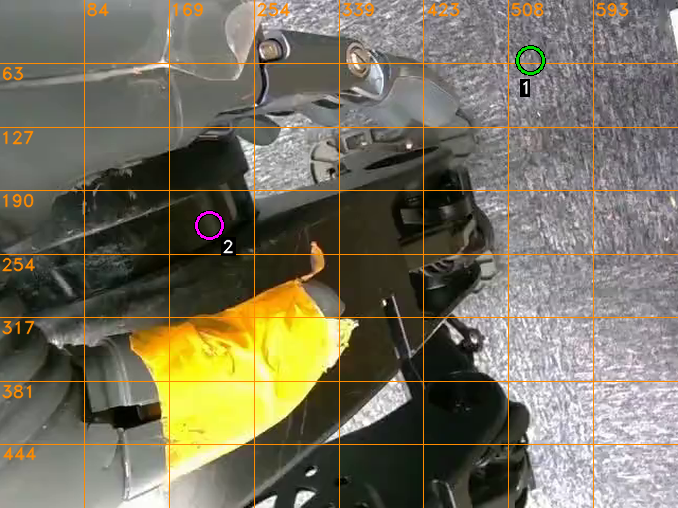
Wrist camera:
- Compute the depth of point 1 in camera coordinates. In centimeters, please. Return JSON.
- {"value_cm": 32.9}
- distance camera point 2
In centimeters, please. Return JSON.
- {"value_cm": 13.2}
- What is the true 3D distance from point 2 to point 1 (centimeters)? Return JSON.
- {"value_cm": 29.4}
